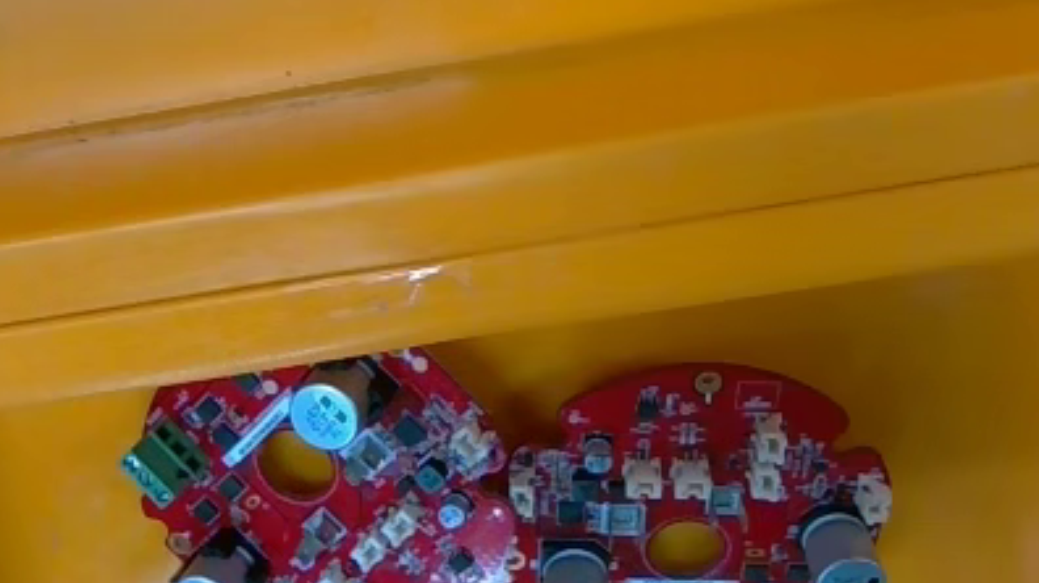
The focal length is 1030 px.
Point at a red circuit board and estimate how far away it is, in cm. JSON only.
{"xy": [620, 463], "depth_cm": 24.1}
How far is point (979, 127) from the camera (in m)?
0.16
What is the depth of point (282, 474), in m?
0.25
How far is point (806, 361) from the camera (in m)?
0.24
